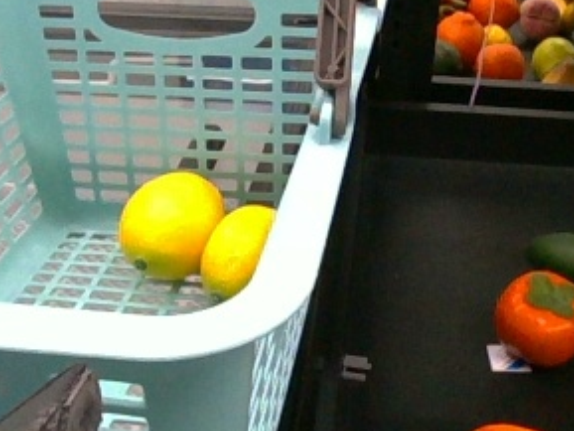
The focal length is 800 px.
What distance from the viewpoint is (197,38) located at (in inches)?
21.32

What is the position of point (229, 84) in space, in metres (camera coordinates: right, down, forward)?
(-0.039, -0.090, 0.552)

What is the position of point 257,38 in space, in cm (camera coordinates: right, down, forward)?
(-1.9, -11.7, 53.0)

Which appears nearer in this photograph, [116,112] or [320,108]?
[320,108]

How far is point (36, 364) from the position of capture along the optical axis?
0.722ft

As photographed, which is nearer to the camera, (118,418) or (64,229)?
(118,418)

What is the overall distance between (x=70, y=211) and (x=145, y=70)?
12.7cm

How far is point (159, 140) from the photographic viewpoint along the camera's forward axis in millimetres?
574

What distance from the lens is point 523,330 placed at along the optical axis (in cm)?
67.6

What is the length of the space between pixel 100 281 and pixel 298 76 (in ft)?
0.628

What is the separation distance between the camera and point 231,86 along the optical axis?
0.552 m

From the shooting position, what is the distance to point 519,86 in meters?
1.108

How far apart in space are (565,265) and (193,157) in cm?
40.5

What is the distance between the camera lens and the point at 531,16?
4.760 feet

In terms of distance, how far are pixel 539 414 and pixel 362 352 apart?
0.165 m

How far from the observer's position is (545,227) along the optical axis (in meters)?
0.898

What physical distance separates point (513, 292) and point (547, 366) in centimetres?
7.1

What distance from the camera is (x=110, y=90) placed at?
0.565m

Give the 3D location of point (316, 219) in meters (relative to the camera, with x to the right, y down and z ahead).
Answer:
(0.009, 0.001, 0.240)

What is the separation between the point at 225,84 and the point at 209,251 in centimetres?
13.0
